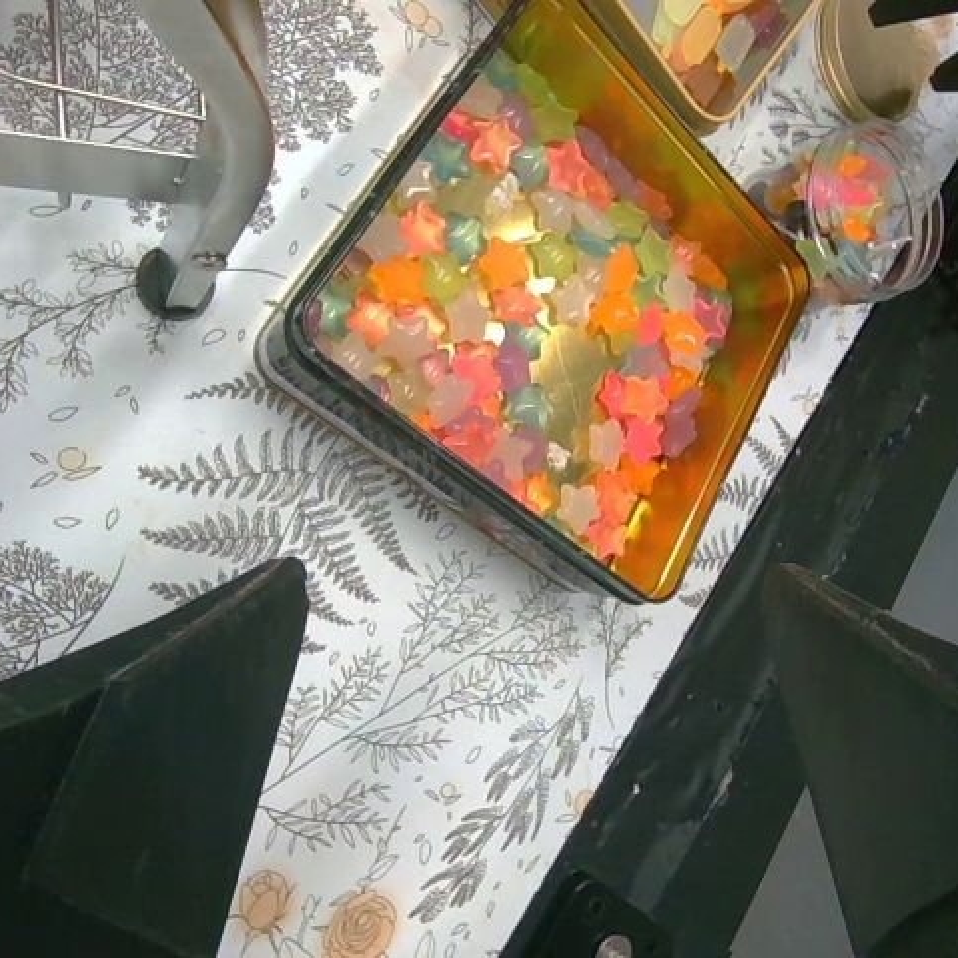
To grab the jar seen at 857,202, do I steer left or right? Right
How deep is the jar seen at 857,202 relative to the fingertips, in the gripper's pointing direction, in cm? About 26.3 cm
